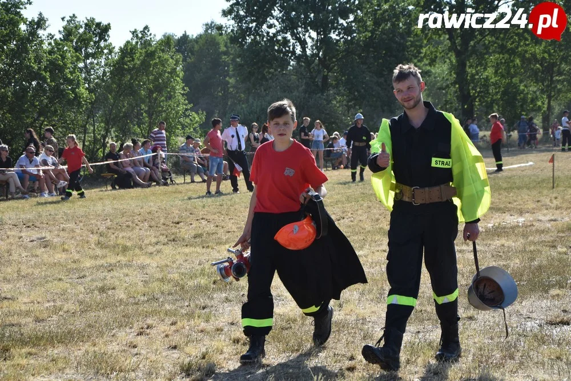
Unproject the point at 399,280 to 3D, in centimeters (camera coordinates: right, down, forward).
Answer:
(76, 60, 452)

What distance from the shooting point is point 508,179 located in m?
18.7

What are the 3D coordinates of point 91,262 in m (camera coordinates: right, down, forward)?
(-2.61, 0.97, 9.15)

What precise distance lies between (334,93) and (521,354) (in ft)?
136

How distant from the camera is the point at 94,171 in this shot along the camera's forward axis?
2603 cm

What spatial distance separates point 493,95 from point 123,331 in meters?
46.3

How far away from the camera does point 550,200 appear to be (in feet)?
44.6

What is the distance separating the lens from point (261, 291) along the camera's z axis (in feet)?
15.8

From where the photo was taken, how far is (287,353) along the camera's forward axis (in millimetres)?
4965

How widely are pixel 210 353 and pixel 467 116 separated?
4408 centimetres

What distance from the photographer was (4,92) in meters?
23.9

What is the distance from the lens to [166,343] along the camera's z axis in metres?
5.30

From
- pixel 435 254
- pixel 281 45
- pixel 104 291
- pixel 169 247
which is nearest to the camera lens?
pixel 435 254

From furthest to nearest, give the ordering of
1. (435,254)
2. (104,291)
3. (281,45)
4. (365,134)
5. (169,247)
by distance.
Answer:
(281,45), (365,134), (169,247), (104,291), (435,254)

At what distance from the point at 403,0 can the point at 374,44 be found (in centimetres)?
441

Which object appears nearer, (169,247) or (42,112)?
(169,247)

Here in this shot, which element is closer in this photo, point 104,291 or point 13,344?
point 13,344

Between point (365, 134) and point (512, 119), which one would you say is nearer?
point (365, 134)

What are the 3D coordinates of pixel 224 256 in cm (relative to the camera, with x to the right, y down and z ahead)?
(-83, 91, 933)

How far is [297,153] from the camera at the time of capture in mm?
4883

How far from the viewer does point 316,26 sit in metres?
45.9

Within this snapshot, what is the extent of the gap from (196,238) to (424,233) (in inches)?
267

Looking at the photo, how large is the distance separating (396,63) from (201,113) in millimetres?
14239
